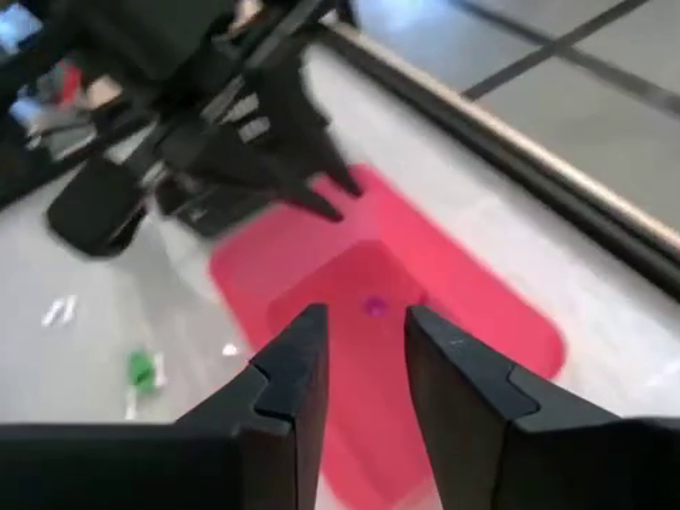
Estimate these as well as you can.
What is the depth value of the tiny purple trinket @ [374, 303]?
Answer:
13 in
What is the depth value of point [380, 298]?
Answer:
13 in
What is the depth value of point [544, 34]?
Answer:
71 in
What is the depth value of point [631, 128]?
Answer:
56 in
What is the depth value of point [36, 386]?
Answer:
14 in
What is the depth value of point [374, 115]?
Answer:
17 in
